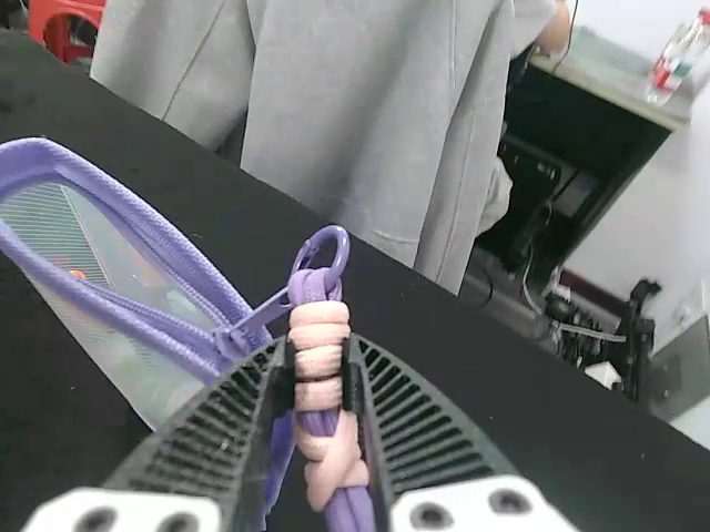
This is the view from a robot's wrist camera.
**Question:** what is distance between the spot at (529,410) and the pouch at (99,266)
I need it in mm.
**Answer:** Around 334 mm.

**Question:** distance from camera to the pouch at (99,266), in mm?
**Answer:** Around 184 mm.

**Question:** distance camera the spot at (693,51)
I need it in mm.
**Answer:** Around 1249 mm.

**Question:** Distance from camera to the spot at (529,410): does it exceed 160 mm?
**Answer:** Yes.

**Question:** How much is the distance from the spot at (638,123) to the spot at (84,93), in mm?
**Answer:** Around 1350 mm.

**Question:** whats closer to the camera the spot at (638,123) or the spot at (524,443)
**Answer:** The spot at (524,443).

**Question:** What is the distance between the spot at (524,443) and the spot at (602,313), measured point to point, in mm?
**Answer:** Around 1424 mm.

